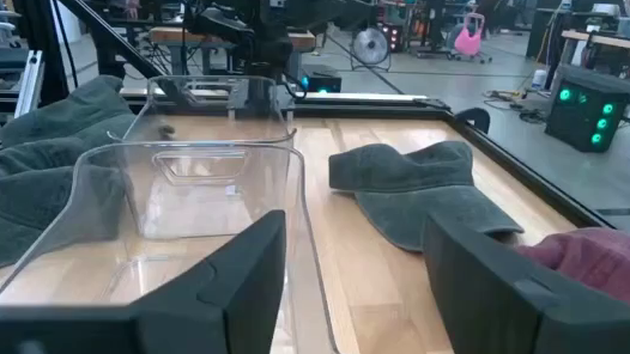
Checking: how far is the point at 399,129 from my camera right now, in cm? Around 70.5 cm
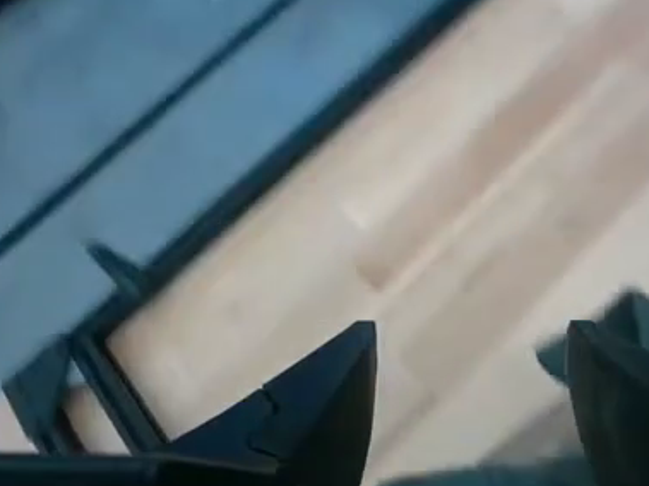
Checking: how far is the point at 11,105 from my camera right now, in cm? Around 203.0 cm
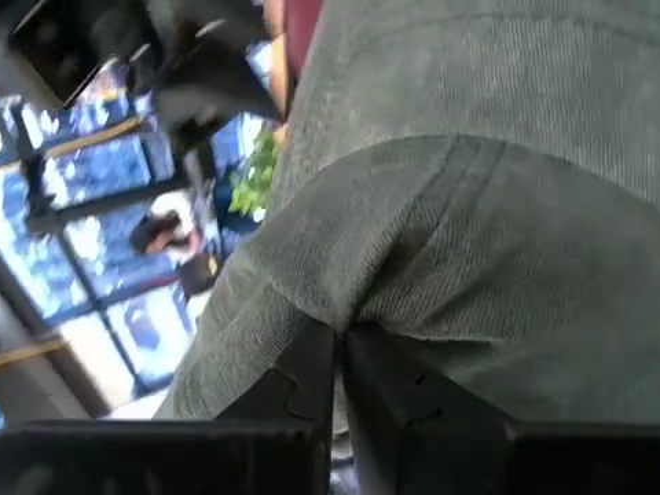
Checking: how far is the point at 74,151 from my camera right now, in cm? Around 295.3 cm
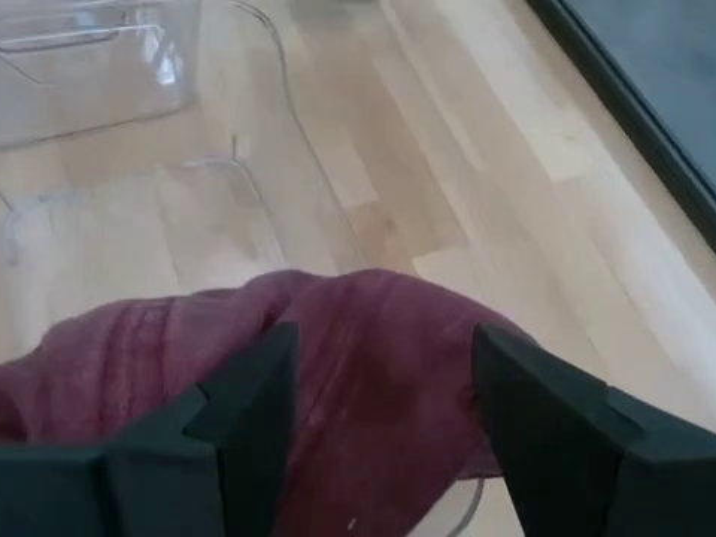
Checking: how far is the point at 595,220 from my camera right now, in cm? Around 37.0 cm
